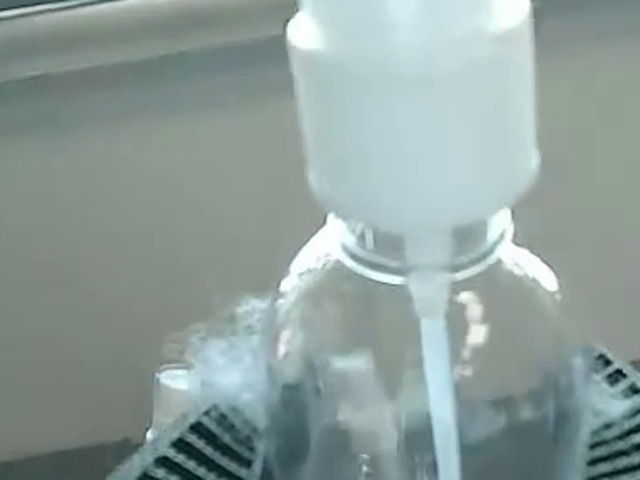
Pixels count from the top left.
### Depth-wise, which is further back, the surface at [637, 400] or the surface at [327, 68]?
surface at [637, 400]

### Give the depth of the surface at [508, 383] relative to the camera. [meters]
0.092

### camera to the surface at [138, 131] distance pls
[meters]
0.441

